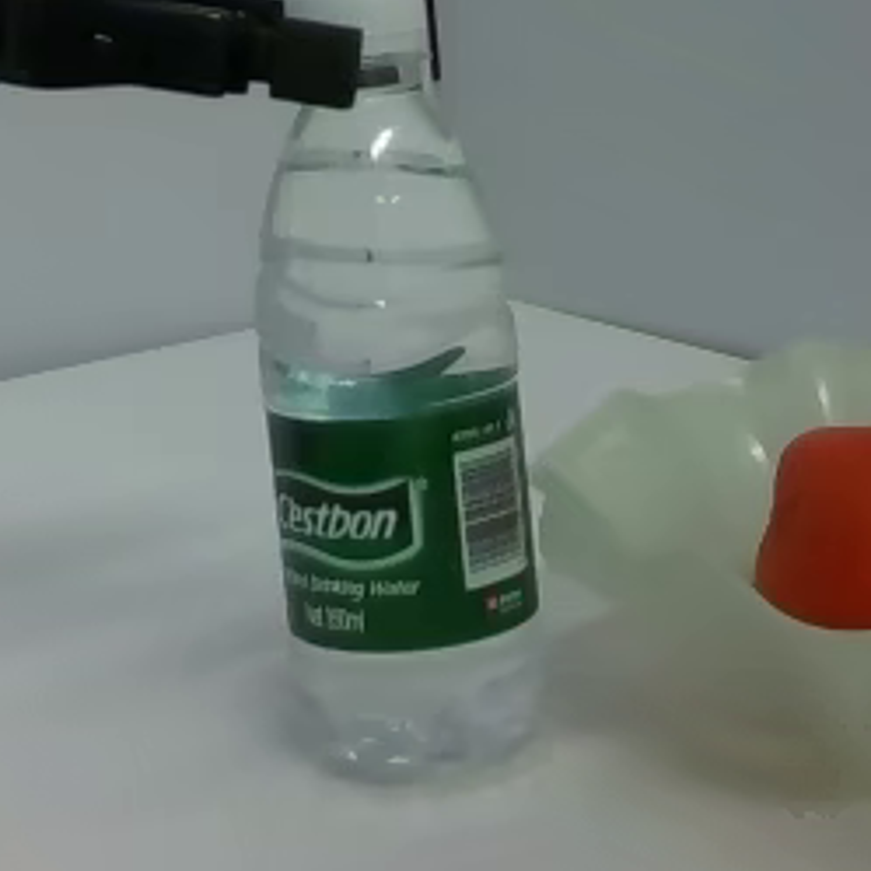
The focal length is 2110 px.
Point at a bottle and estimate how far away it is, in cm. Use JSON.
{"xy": [386, 330], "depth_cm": 47.5}
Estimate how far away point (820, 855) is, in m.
0.436
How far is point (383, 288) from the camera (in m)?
0.476
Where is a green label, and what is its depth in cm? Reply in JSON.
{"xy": [404, 515], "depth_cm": 47.6}
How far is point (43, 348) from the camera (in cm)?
94.5
